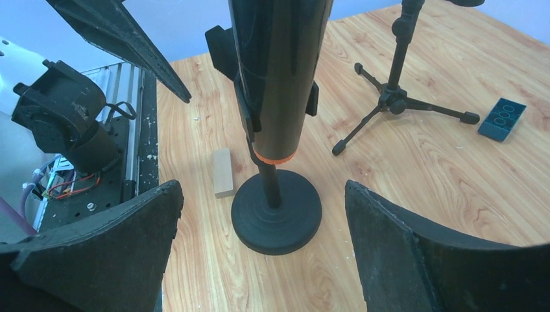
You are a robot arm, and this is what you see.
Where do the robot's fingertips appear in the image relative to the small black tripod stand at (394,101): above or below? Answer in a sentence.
In the image, the robot's fingertips are below the small black tripod stand at (394,101).
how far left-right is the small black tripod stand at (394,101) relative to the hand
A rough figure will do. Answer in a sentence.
Laterally, the small black tripod stand lies away from the gripper tips by 18 cm to the right.
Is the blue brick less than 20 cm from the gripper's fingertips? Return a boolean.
False
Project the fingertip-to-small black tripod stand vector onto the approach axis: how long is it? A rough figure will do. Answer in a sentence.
The approach-axis offset between the TCP and the small black tripod stand is 23 cm.
